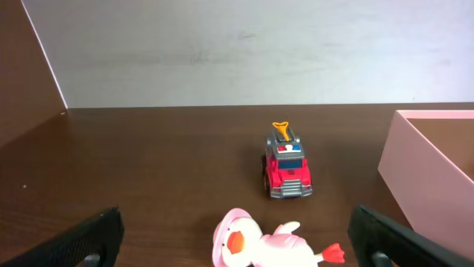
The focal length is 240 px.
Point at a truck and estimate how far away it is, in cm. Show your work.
Position in the image: (285, 170)
Opposite edges: (281, 122), (288, 198)
Size in pixels = sqrt((288 - 281)**2 + (198 - 122)**2) = 76 px
Physical size ~ 11.3 cm
Distance = focal length * physical size / size in pixels = 240 * 11.3 / 76 = 35.7 cm
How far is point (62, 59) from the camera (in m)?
0.621
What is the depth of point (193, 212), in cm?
32.5
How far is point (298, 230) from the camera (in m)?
0.290
